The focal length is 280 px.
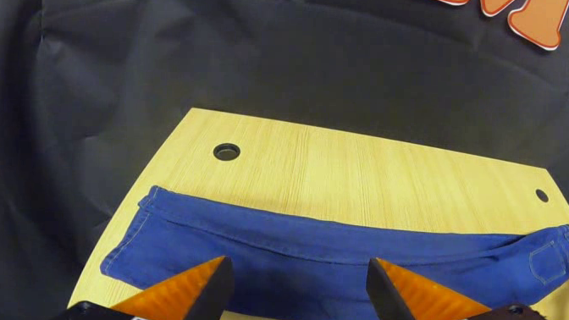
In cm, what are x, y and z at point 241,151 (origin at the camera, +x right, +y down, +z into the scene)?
(-8.7, -1.8, 54.3)

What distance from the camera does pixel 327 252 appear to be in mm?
374

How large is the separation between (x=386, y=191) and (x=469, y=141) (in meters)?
0.32

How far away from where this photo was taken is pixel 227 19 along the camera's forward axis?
457 millimetres

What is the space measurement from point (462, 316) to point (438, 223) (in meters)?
0.43

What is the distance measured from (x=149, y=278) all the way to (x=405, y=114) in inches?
23.58

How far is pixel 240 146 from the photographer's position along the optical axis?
55.5 cm

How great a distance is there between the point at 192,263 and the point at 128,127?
20.57 inches

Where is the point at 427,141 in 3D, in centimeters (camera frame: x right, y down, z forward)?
(35.6, -5.0, 61.0)

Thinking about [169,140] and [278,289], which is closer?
[278,289]

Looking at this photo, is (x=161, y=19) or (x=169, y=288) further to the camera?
(x=161, y=19)

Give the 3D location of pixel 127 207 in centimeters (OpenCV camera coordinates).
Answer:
(-25.8, 9.0, 38.4)

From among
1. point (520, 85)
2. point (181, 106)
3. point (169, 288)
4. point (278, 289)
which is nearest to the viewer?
point (169, 288)

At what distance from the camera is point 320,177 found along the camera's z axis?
20.10 inches

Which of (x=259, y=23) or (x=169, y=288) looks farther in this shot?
(x=259, y=23)

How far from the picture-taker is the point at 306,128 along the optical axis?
0.63 metres

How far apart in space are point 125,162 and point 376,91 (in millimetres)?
718

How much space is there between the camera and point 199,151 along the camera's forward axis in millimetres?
529

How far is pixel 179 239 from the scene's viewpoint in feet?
1.17

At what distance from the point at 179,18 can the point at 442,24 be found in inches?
20.18

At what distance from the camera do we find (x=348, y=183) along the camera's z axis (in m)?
0.51

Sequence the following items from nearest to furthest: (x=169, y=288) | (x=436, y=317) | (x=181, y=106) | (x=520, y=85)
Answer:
(x=436, y=317) < (x=169, y=288) < (x=520, y=85) < (x=181, y=106)

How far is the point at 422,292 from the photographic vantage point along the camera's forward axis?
0.331 feet
